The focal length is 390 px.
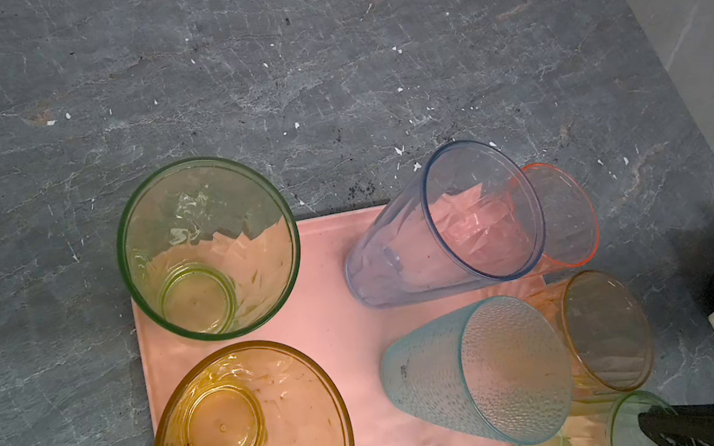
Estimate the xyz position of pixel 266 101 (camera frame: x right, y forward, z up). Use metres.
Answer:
(-0.091, 0.385, 0.111)

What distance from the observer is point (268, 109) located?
384 millimetres

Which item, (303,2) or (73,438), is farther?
(303,2)

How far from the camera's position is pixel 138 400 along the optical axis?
0.249 meters

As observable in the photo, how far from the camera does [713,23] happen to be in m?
0.718

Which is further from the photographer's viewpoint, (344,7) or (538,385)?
(344,7)

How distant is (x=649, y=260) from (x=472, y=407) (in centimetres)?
41.1

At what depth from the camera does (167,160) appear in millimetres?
321

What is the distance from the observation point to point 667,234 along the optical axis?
22.35 inches

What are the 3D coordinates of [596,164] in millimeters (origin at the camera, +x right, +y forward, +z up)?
(287, 562, 64)

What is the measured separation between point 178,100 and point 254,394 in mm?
251

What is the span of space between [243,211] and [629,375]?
0.299 meters

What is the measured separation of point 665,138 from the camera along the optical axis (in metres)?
0.646

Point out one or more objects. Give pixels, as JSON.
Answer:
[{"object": "yellow-green glass", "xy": [205, 248]}]

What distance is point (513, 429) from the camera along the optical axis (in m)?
0.233

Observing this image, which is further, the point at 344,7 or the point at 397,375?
the point at 344,7

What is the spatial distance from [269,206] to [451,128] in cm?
33.1

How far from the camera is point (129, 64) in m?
0.337
